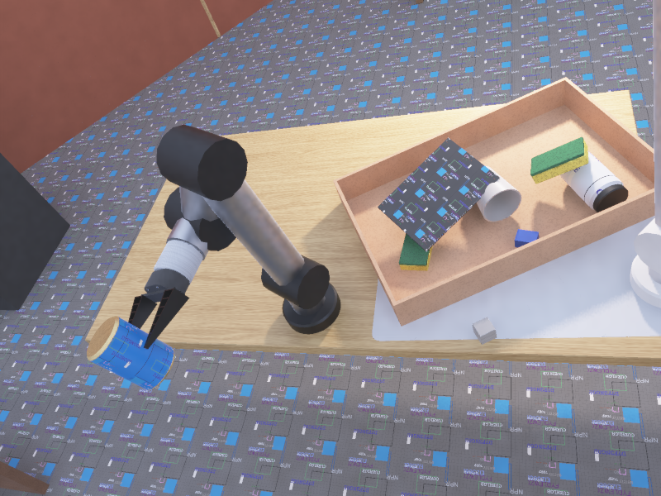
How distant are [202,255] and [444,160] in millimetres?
568

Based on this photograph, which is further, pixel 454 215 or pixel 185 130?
pixel 454 215

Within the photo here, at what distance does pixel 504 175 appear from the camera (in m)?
1.287

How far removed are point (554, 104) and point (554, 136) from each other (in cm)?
10.2

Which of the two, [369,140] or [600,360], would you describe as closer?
[600,360]

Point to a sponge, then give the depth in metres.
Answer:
(559,160), 1.127 metres

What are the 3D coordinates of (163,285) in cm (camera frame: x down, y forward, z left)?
(5.9, 88.6, 26.3)

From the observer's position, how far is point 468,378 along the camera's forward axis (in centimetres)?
188.5

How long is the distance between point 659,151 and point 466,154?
45.0 centimetres

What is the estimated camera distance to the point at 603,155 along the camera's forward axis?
1.238 meters

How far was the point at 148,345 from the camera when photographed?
0.842m

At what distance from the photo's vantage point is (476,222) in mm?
1225

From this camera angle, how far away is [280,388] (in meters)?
2.068

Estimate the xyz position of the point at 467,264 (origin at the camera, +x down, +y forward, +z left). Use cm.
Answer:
(3.3, 116.4, -28.2)

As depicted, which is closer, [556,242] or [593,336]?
[593,336]

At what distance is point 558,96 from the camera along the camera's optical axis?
135.0 cm

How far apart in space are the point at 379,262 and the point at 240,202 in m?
0.438

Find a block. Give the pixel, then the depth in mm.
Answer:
[484,331], 1027 mm

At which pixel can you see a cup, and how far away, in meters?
(499,202), 1.227 meters

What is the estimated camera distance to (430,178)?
121.3cm
